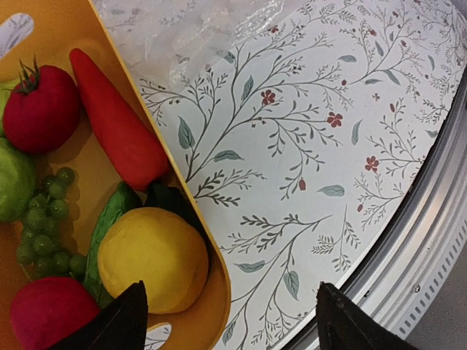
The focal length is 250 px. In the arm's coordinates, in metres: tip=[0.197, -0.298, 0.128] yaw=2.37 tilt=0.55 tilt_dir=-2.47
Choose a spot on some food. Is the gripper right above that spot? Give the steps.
Food: pixel (136, 154)
Spot straight below the gripper: (221, 243)
Offset right in the image ≈ -0.063 m
Offset up in the image ≈ 0.070 m
Image right, in the arm's axes = (cos(yaw), sin(yaw)) = (cos(2.37), sin(2.37)) = (-0.717, 0.697)
Image up, in the arm's axes = (-sin(yaw), cos(yaw)) = (-0.697, -0.717)
Move = offset right × image right + offset up × image up = -0.063 × (-0.717, 0.697) + 0.070 × (-0.697, -0.717) = (-0.004, -0.094) m
Goal = tip + move = (0.197, -0.298) + (-0.004, -0.094) = (0.193, -0.392) m
Length of the move = √((-0.004)² + (-0.094)²) = 0.094 m
Lined up (within 0.02 m)? 0.094 ≥ 0.02, so no
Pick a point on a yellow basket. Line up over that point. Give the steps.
Yellow basket: pixel (63, 22)
Spot straight below the gripper: (221, 243)
Offset right in the image ≈ -0.156 m
Offset up in the image ≈ 0.200 m
Image right, in the arm's axes = (cos(yaw), sin(yaw)) = (cos(2.37), sin(2.37)) = (-0.717, 0.697)
Image up, in the arm's axes = (-sin(yaw), cos(yaw)) = (-0.697, -0.717)
Move = offset right × image right + offset up × image up = -0.156 × (-0.717, 0.697) + 0.200 × (-0.697, -0.717) = (-0.028, -0.252) m
Goal = tip + move = (0.197, -0.298) + (-0.028, -0.252) = (0.169, -0.550) m
Length of the move = √((-0.028)² + (-0.252)²) = 0.254 m
Lined up before the move (within 0.02 m)? 0.254 ≥ 0.02, so no
